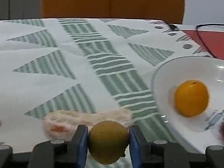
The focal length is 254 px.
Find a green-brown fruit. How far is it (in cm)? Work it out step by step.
Location: (108, 145)
Endpoints: (108, 120), (108, 164)
Size in pixels = 164 - 120 = 44 px
Physical size: about 2.5 cm
Distance = focal length * physical size / size in pixels = 254 * 2.5 / 44 = 14.4 cm
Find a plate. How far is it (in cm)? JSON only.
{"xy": [181, 68], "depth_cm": 31.5}
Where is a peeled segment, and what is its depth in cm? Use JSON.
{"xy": [65, 126], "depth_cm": 22.2}
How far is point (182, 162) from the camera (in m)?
0.09
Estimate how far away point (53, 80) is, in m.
0.30
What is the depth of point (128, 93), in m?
0.31
